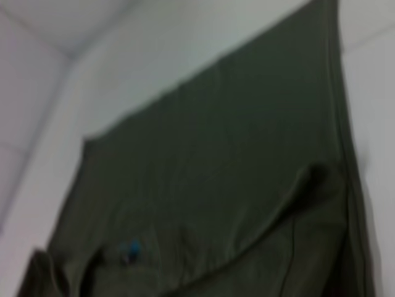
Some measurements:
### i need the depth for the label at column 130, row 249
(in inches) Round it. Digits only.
17

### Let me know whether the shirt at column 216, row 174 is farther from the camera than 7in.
Yes.

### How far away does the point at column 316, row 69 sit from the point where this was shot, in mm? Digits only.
364

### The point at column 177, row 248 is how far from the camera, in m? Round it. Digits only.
0.38

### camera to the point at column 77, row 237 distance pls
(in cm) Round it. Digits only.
56

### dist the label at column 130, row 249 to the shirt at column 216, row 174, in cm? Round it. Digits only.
14

